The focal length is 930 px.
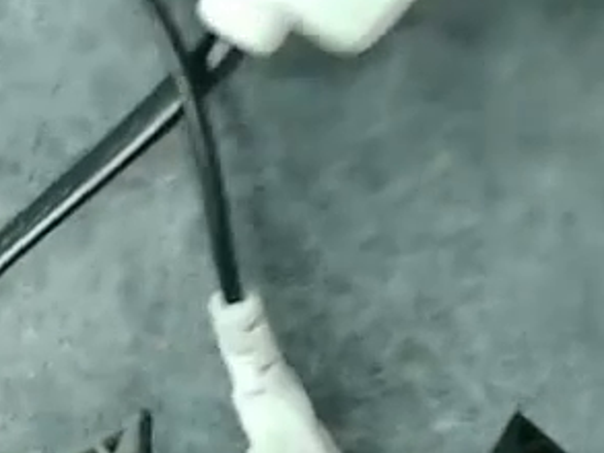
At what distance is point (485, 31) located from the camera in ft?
0.414

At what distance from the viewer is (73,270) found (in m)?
0.142

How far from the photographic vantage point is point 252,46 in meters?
0.116

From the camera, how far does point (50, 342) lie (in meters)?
0.148

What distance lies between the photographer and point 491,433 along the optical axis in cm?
16.0

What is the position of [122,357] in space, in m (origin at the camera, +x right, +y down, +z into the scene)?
(-0.029, 0.022, 0.150)

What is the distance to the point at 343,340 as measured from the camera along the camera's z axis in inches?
5.90

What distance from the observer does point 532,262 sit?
0.472ft

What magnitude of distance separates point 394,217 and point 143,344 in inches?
1.80

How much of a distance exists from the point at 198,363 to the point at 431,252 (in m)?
0.042

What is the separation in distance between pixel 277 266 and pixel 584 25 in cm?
5.4

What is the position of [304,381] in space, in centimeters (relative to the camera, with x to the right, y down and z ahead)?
(0.0, 2.6, 15.4)

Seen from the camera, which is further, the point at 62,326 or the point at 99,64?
the point at 62,326

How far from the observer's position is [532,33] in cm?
12.7

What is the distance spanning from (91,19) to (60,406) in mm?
68

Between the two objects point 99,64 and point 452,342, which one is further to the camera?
point 452,342

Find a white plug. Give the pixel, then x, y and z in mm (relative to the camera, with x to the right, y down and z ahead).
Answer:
(285, 441), at (-2, 32, 136)
